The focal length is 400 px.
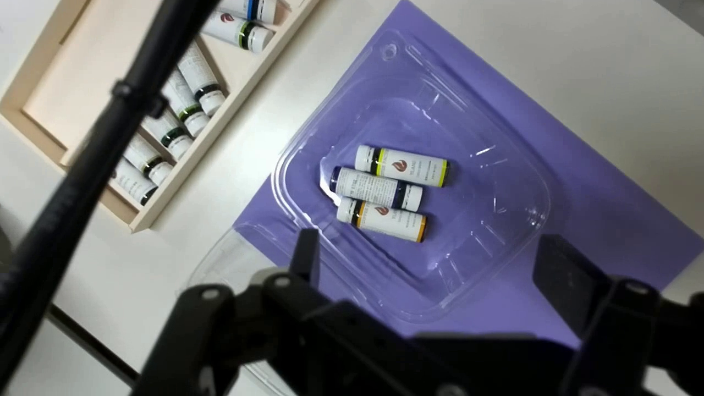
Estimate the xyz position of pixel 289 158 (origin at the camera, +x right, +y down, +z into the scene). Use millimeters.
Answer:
(-60, -38, 372)

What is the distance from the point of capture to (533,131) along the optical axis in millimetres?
343

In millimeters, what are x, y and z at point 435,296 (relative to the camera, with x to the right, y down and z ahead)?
(75, 90, 372)

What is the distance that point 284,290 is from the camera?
0.111 meters

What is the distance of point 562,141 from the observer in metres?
0.342

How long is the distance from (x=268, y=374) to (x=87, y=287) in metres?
0.209

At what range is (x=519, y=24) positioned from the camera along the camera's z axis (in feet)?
1.096

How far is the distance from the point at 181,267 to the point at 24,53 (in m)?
0.243

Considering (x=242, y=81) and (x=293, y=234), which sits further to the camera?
(x=293, y=234)

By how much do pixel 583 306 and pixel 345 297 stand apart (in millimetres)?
274

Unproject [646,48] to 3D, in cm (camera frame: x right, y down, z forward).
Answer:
(23.5, -12.1, 32.5)

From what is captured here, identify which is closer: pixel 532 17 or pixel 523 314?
pixel 532 17

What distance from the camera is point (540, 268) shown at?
0.515 feet

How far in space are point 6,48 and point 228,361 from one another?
46.7cm

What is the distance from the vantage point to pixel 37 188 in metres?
0.415

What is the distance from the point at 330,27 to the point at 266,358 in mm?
309

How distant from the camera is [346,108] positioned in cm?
36.0

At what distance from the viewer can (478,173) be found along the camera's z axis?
0.352 meters

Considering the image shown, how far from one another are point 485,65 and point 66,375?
0.529m

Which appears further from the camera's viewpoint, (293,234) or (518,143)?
(293,234)

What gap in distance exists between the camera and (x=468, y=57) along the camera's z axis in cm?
34.2
